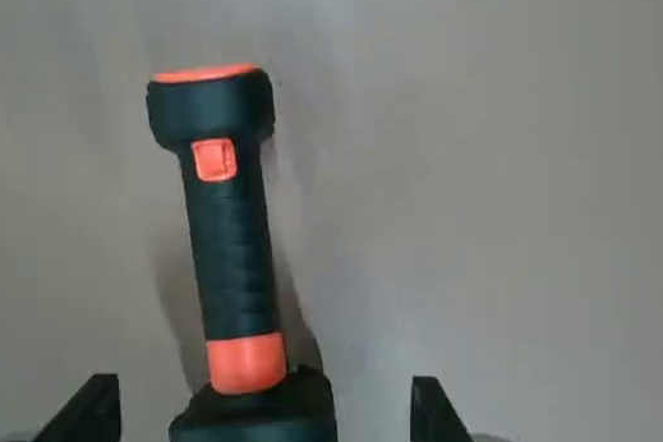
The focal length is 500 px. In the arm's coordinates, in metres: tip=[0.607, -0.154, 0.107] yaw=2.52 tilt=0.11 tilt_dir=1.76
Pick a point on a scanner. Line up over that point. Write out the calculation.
Scanner: pixel (235, 291)
Going straight down, the gripper lands at: (267, 329)
Offset right in the picture ≈ -0.012 m
Offset up in the picture ≈ 0.016 m
Picture right, in the arm's axes = (cos(yaw), sin(yaw)) = (cos(2.52), sin(2.52)) = (-0.813, 0.582)
Picture up, in the arm's axes = (-sin(yaw), cos(yaw)) = (-0.582, -0.813)
Move = offset right × picture right + offset up × picture up = -0.012 × (-0.813, 0.582) + 0.016 × (-0.582, -0.813) = (0.000, -0.020) m
New position = tip + move = (0.607, -0.154) + (0.000, -0.020) = (0.607, -0.174) m
Distance to move = √(0.000² + (-0.020)²) = 0.02000 m
Lined up before the move (within 0.02 m)? 0.02000 ≥ 0.02, so no
